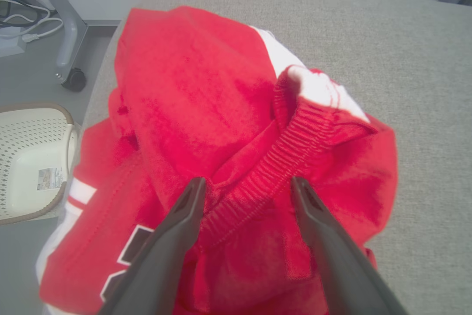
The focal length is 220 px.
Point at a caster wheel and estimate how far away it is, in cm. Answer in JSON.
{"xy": [74, 81], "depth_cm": 56.7}
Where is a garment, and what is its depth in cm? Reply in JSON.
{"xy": [217, 110], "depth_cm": 10.7}
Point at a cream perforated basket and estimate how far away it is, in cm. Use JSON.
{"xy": [17, 162], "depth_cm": 51.4}
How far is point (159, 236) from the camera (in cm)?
6.9
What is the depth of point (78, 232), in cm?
9.7
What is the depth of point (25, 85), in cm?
59.5
